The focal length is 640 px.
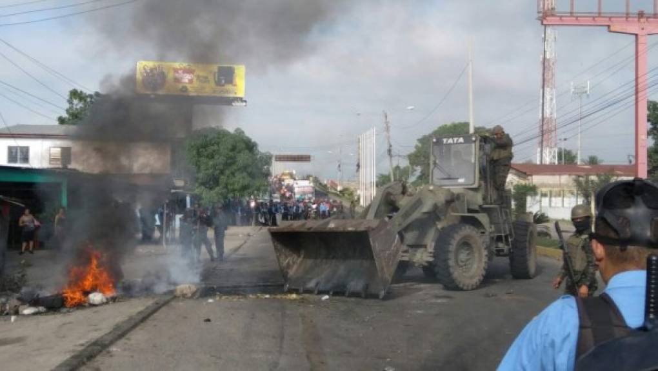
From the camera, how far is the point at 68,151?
1767cm

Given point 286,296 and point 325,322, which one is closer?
point 325,322

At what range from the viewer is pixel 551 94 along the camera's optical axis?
53406mm

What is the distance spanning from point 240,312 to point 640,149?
24.8 m

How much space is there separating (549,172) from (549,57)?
9.00 m

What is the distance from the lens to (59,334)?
320 inches

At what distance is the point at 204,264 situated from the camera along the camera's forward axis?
17.4 m

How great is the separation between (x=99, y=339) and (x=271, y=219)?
98.2ft

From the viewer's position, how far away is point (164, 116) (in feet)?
42.8

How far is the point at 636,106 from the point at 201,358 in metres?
27.6

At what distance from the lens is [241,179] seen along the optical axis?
3928 centimetres

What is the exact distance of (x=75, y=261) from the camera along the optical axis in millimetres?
11391

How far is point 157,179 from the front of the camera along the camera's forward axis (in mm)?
15992

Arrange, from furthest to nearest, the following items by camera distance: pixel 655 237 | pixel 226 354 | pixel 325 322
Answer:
1. pixel 325 322
2. pixel 226 354
3. pixel 655 237

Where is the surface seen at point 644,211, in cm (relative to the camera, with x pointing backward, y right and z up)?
(-175, 86, -7)

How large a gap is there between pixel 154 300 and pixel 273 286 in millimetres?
2619

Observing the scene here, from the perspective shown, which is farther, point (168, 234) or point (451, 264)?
point (168, 234)

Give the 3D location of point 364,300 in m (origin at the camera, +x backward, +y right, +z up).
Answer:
(-10.54, 0.59, -1.90)

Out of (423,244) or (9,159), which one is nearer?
(423,244)

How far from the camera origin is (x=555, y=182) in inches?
1999

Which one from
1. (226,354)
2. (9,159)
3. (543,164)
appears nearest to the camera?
(226,354)

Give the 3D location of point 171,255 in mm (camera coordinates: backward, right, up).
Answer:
(-19156, -4699, -2103)

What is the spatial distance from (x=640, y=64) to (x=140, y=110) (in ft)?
80.5
